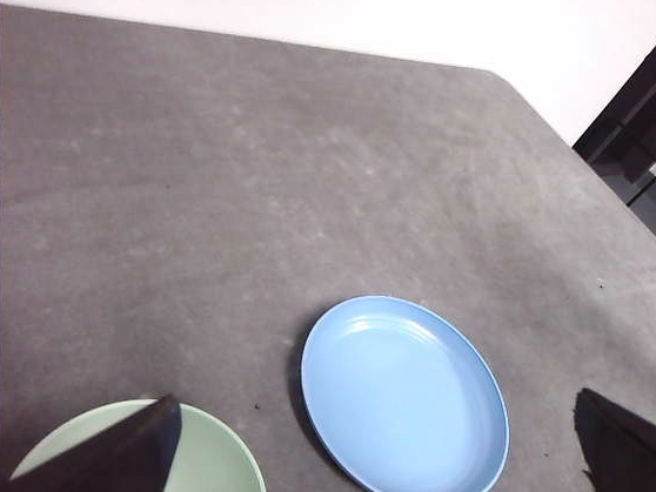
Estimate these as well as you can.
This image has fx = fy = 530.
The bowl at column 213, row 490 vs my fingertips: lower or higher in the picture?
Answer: lower
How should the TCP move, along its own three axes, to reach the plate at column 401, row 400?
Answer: right 0.7 inches, then down 7.8 inches, then forward 11.9 inches
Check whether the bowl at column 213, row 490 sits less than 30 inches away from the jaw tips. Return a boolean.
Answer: true
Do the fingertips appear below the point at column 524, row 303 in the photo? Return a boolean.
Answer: true
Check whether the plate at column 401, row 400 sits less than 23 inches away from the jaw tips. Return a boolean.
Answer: true
